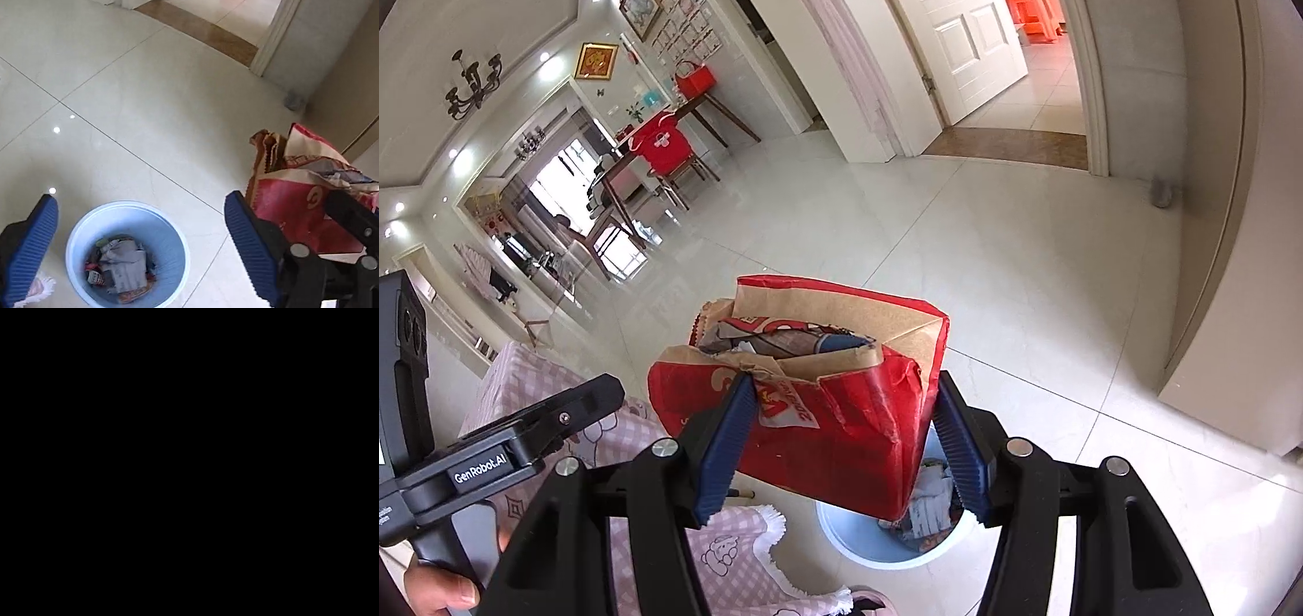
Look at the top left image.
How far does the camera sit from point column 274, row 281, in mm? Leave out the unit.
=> 77
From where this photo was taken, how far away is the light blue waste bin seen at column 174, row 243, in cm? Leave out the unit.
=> 57.5
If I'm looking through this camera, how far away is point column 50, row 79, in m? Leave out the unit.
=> 0.973
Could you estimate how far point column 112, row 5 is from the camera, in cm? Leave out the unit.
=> 141.4
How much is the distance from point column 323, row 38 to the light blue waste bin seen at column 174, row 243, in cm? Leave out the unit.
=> 112.0
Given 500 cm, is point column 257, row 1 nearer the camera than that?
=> Yes
